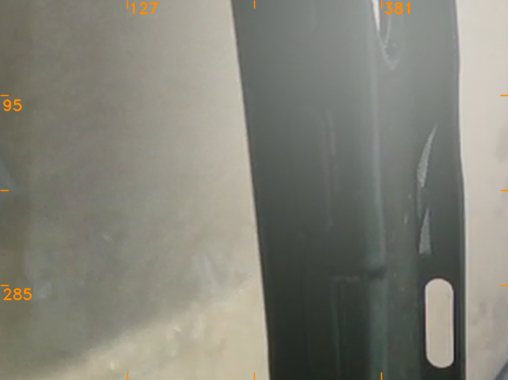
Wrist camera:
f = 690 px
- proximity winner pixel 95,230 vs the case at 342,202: The case at 342,202.
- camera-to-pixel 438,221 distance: 4.7 inches.
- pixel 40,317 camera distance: 5.2 inches.
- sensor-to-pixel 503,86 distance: 15.2 inches.
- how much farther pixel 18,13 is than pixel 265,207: 2.2 inches.
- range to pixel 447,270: 4.8 inches.
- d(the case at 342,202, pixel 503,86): 14.2 inches.
